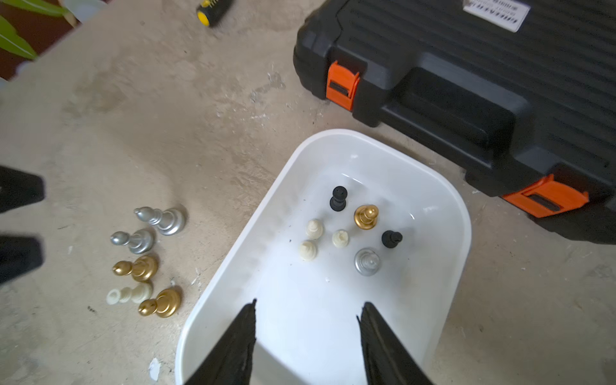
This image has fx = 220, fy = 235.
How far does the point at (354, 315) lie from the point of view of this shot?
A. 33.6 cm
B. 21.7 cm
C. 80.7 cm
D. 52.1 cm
B. 21.7 cm
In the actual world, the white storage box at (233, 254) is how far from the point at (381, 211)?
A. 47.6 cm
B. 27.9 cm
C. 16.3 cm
C. 16.3 cm
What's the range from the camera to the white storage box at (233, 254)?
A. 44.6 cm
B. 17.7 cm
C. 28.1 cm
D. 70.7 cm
B. 17.7 cm
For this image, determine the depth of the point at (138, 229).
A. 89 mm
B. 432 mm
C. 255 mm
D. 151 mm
C. 255 mm
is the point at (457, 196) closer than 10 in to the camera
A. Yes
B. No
A. Yes
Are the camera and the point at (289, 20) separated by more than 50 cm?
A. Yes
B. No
B. No
